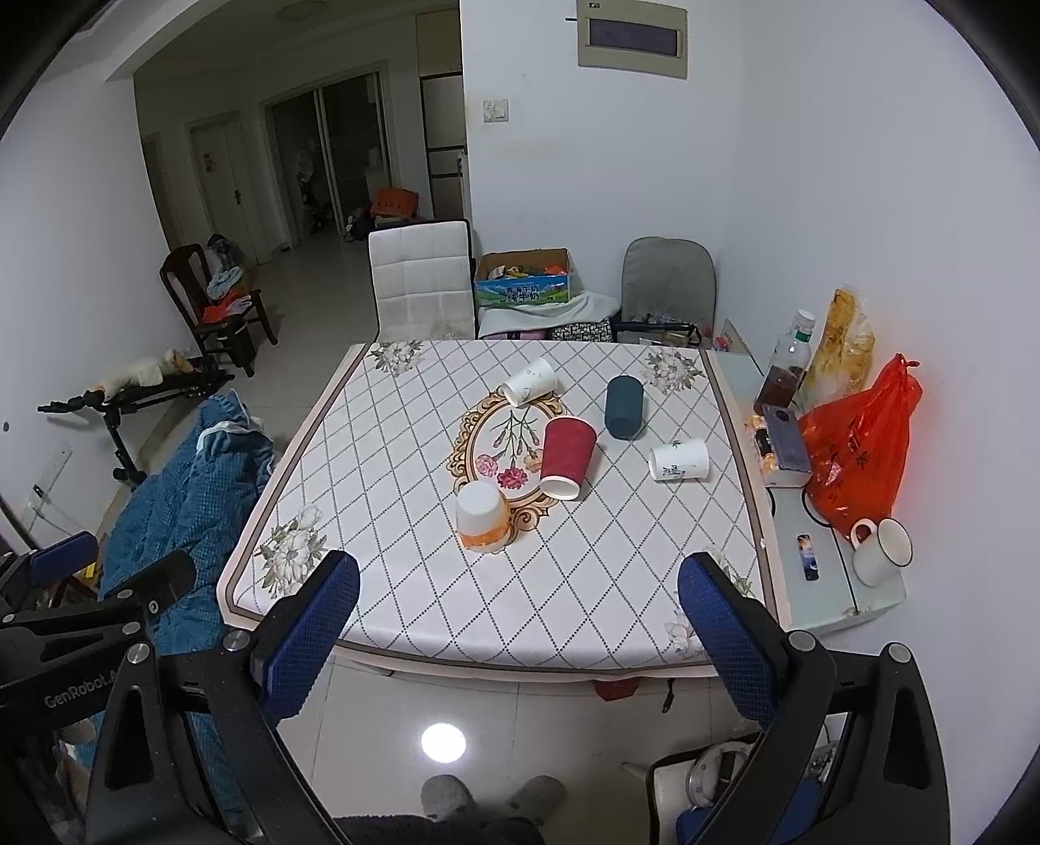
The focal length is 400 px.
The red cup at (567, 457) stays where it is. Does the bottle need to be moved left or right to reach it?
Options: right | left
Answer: left
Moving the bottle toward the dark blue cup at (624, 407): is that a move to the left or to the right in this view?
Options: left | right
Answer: left
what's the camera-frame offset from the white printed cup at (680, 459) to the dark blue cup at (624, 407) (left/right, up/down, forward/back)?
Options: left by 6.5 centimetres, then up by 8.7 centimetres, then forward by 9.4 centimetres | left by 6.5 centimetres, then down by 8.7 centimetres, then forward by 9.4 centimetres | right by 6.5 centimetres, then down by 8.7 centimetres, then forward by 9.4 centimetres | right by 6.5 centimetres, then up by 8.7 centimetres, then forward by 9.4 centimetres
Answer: left by 6.5 centimetres, then up by 8.7 centimetres, then forward by 9.4 centimetres
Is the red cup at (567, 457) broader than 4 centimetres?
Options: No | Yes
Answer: Yes
